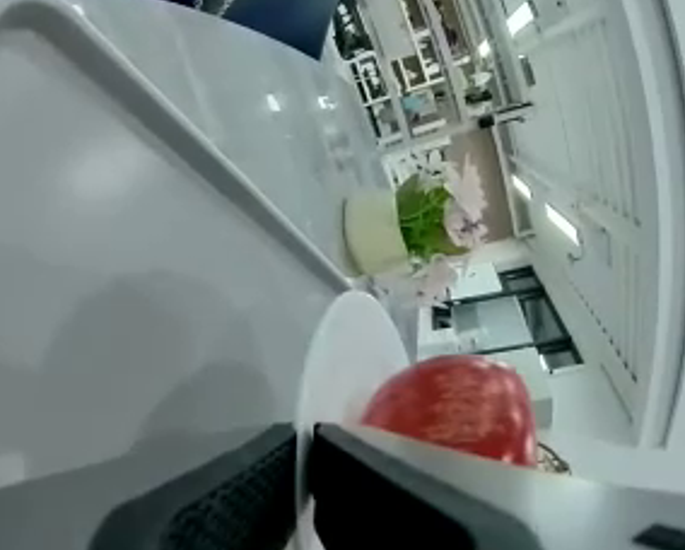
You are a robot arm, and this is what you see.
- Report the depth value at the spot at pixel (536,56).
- Close to 3.79 metres.
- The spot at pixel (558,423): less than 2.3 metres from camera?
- nope
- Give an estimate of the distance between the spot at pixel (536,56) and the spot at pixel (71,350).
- About 5.18 metres, straight-line.
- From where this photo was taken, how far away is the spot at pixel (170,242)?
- Estimated at 0.18 metres.
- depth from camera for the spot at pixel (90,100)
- Roughly 0.13 metres from the viewpoint.
